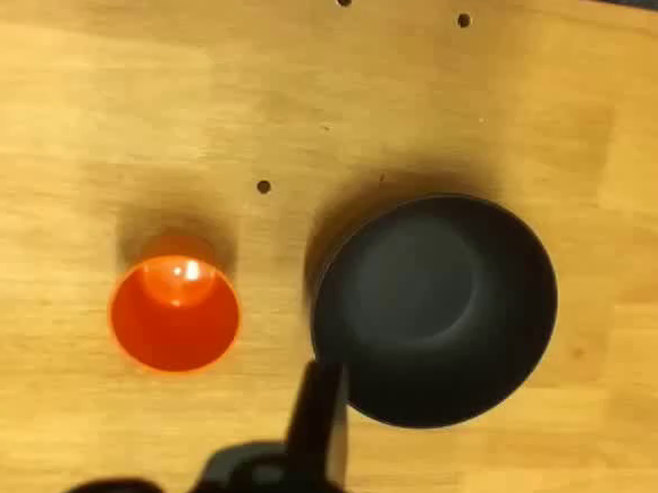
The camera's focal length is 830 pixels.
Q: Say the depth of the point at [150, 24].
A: 53.5 cm
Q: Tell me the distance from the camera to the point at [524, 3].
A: 55.9 cm
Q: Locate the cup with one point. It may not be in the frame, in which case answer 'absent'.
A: [174, 329]
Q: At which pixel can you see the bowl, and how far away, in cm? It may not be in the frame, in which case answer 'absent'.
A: [445, 311], 61.1 cm
